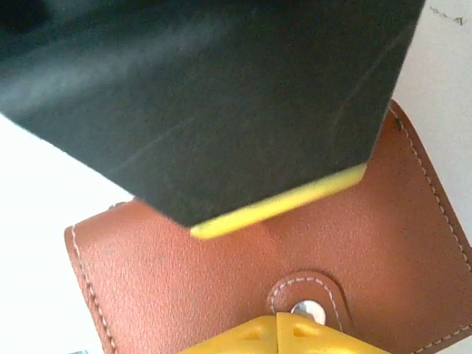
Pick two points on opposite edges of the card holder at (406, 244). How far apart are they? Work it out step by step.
True size ≈ 10.4 cm
Opposite edges: (102, 344), (454, 213)
Size in the image = √((454 - 102)² + (344 - 213)²) = 376 px
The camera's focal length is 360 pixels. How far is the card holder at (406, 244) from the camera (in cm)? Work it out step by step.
Depth = focal length × true size / size in the image = 360 × 10.4 / 376 = 10.0 cm
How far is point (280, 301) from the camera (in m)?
0.10
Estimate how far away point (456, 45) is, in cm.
12.5
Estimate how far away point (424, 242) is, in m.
0.10
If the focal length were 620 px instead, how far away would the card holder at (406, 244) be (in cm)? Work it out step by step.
Depth = focal length × true size / size in the image = 620 × 10.4 / 376 = 17.1 cm
